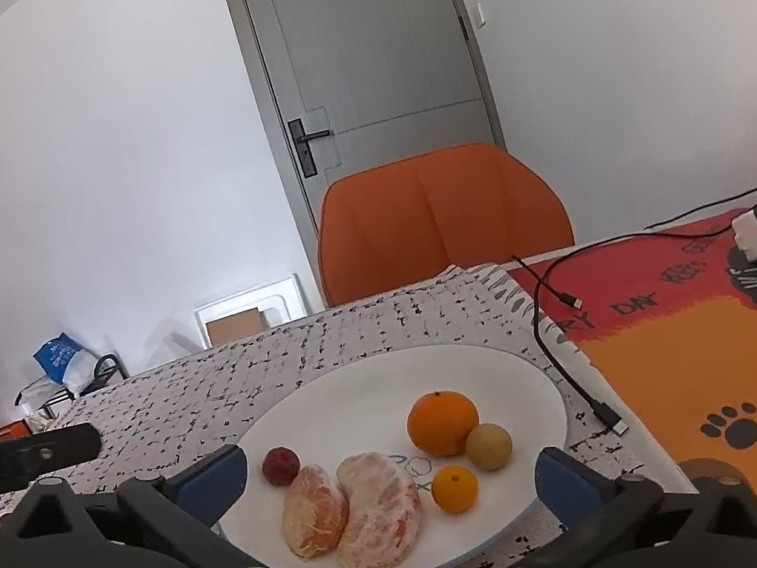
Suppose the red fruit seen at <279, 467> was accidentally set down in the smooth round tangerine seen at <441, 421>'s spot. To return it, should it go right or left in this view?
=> left
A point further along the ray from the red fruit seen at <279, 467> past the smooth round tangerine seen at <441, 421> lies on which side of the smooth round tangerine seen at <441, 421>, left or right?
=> right
